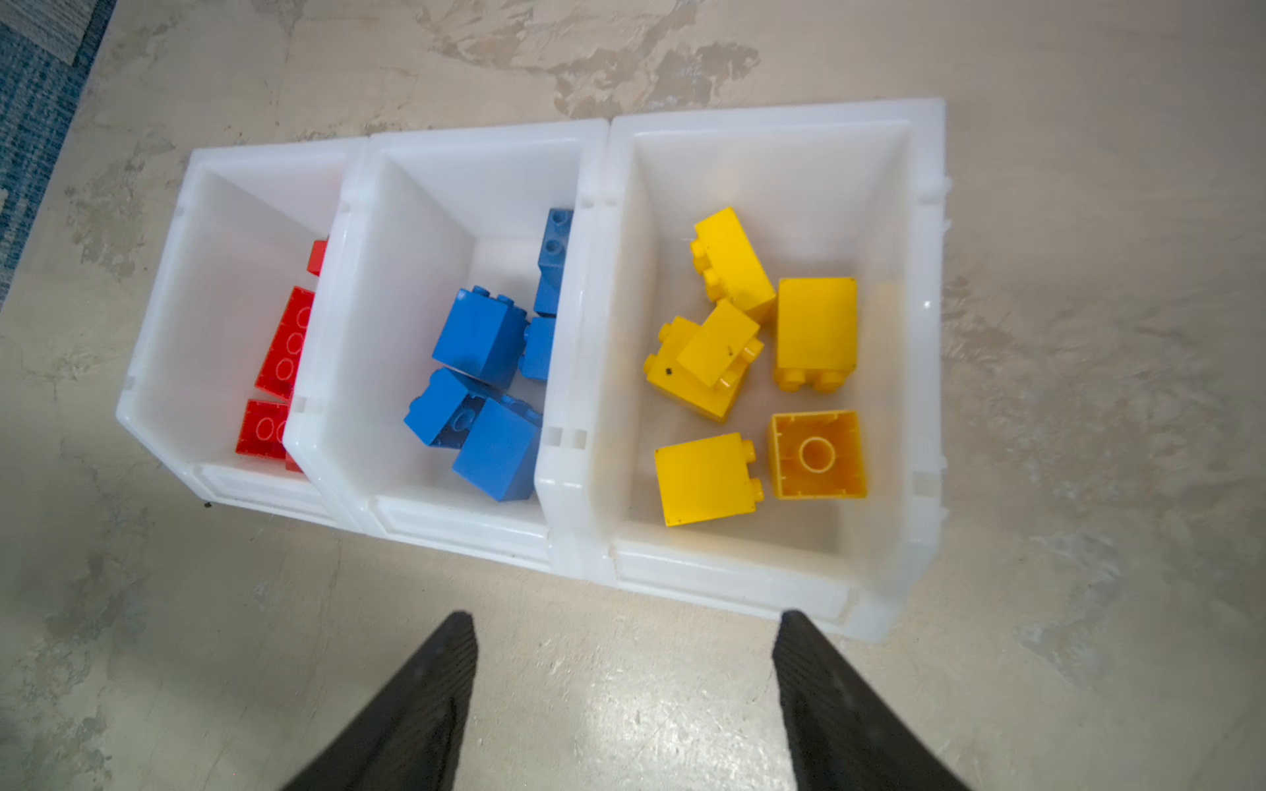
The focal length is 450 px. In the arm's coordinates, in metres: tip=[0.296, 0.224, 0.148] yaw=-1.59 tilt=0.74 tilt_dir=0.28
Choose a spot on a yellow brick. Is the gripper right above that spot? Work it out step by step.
Yellow brick: pixel (705, 484)
Spot straight below the gripper: (678, 576)
Offset right in the picture ~ 0.012 m
Offset up in the picture ~ 0.034 m
Picture right, in the arm's axes = (cos(yaw), sin(yaw)) = (cos(-1.59), sin(-1.59)) = (-0.019, -1.000)
Picture up, in the arm's axes = (-sin(yaw), cos(yaw)) = (1.000, -0.019)
Move = offset right * picture right + offset up * picture up = 0.012 * (-0.019, -1.000) + 0.034 * (1.000, -0.019) = (0.034, -0.013) m
Target = tip + move = (0.296, 0.224) + (0.034, -0.013) = (0.330, 0.211) m
Length of the move = sqrt(0.034**2 + (-0.013)**2) = 0.036 m
Lined up (within 0.02 m)? 0.036 >= 0.02, so no
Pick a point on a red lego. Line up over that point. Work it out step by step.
Red lego: pixel (279, 369)
Spot straight below the gripper: (678, 576)
Offset right in the picture ~ -0.245 m
Offset up in the picture ~ 0.102 m
Picture right, in the arm's axes = (cos(yaw), sin(yaw)) = (cos(-1.59), sin(-1.59)) = (-0.019, -1.000)
Picture up, in the arm's axes = (-sin(yaw), cos(yaw)) = (1.000, -0.019)
Move = offset right * picture right + offset up * picture up = -0.245 * (-0.019, -1.000) + 0.102 * (1.000, -0.019) = (0.107, 0.243) m
Target = tip + move = (0.296, 0.224) + (0.107, 0.243) = (0.403, 0.467) m
Length of the move = sqrt(0.107**2 + 0.243**2) = 0.266 m
Lined up before the move (within 0.02 m)? 0.266 >= 0.02, so no
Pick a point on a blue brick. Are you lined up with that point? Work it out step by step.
Blue brick: pixel (494, 463)
Spot straight below the gripper: (678, 576)
Offset right in the picture ~ -0.089 m
Offset up in the picture ~ 0.045 m
Picture right, in the arm's axes = (cos(yaw), sin(yaw)) = (cos(-1.59), sin(-1.59)) = (-0.019, -1.000)
Picture up, in the arm's axes = (-sin(yaw), cos(yaw)) = (1.000, -0.019)
Move = offset right * picture right + offset up * picture up = -0.089 * (-0.019, -1.000) + 0.045 * (1.000, -0.019) = (0.047, 0.088) m
Target = tip + move = (0.296, 0.224) + (0.047, 0.088) = (0.343, 0.312) m
Length of the move = sqrt(0.047**2 + 0.088**2) = 0.100 m
Lined up (within 0.02 m)? 0.100 >= 0.02, so no
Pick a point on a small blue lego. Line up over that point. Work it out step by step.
Small blue lego: pixel (481, 339)
Spot straight below the gripper: (678, 576)
Offset right in the picture ~ -0.098 m
Offset up in the picture ~ 0.104 m
Picture right, in the arm's axes = (cos(yaw), sin(yaw)) = (cos(-1.59), sin(-1.59)) = (-0.019, -1.000)
Picture up, in the arm's axes = (-sin(yaw), cos(yaw)) = (1.000, -0.019)
Move = offset right * picture right + offset up * picture up = -0.098 * (-0.019, -1.000) + 0.104 * (1.000, -0.019) = (0.106, 0.096) m
Target = tip + move = (0.296, 0.224) + (0.106, 0.096) = (0.402, 0.320) m
Length of the move = sqrt(0.106**2 + 0.096**2) = 0.143 m
Lined up before the move (within 0.02 m)? 0.143 >= 0.02, so no
